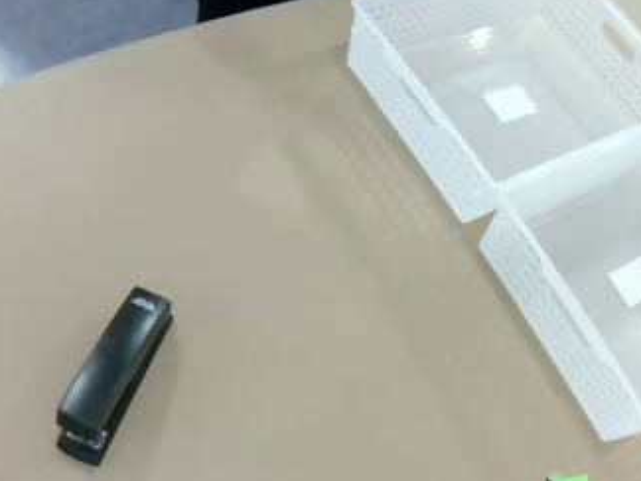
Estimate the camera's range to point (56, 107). I'd estimate 572 mm.
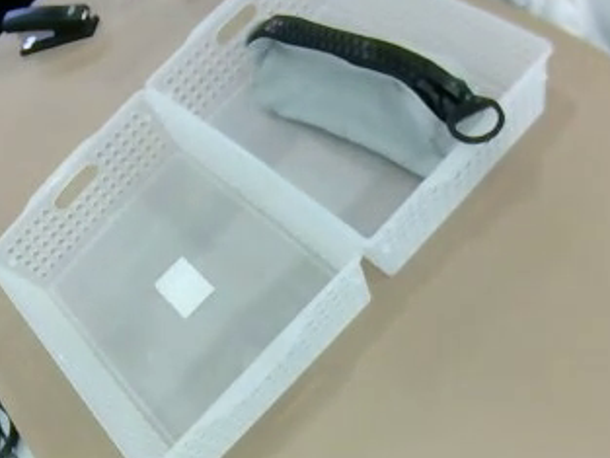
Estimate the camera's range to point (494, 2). I'd estimate 632 mm.
